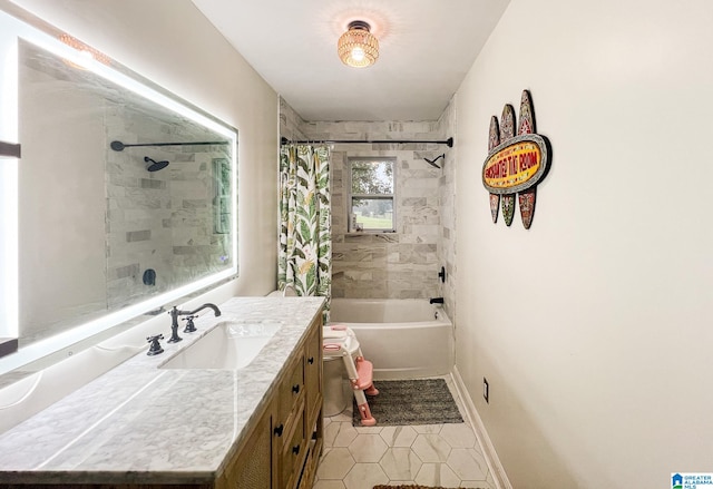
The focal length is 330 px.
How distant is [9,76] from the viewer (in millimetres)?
792

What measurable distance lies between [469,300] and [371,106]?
79.1 inches

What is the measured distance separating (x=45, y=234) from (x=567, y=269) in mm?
1585

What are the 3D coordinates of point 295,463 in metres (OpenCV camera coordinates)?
(-0.24, 0.88, 1.31)

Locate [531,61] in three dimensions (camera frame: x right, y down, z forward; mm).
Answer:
(737, -768, 1373)

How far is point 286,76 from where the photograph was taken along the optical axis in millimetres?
2469

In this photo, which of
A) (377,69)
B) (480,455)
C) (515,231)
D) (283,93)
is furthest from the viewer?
(283,93)

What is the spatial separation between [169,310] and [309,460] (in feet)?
3.16

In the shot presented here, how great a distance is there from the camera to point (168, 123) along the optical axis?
4.64 feet

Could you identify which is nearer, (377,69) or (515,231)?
(515,231)

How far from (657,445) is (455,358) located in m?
2.16

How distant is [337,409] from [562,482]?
1555 millimetres

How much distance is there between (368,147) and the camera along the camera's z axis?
12.0ft

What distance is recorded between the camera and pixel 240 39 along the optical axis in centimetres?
195

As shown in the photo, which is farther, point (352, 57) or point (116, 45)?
point (352, 57)

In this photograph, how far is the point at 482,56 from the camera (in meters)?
2.05

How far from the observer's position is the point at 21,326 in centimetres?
82

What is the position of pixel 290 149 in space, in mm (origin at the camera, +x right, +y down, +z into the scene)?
(-577, -825, 2846)

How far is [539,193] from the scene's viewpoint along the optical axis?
1.32 meters

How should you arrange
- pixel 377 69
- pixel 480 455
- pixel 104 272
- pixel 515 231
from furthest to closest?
pixel 377 69, pixel 480 455, pixel 515 231, pixel 104 272

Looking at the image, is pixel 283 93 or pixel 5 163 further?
pixel 283 93

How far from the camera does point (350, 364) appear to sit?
90.2 inches

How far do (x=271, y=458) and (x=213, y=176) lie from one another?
4.62 feet
